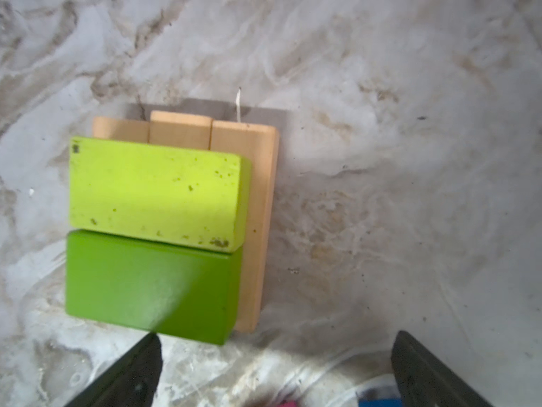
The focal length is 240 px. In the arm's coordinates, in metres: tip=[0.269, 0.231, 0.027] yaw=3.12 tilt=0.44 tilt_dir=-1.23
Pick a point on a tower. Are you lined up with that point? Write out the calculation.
Tower: pixel (157, 234)
Spot straight below the gripper: (279, 327)
Gap right in the image ≈ -0.036 m
Gap up in the image ≈ 0.043 m
Image right, in the arm's axes = (cos(yaw), sin(yaw)) = (cos(3.12), sin(3.12)) = (-1.000, 0.022)
Image up, in the arm's axes = (-sin(yaw), cos(yaw)) = (-0.022, -1.000)
Move = gap right × image right + gap up × image up = -0.036 × (-1.000, 0.022) + 0.043 × (-0.022, -1.000) = (0.035, -0.044) m
Target = tip + move = (0.269, 0.231) + (0.035, -0.044) = (0.304, 0.187) m
Length of the move = √(0.035² + (-0.044)²) = 0.056 m
Lined up (within 0.02 m)? 0.056 ≥ 0.02, so no
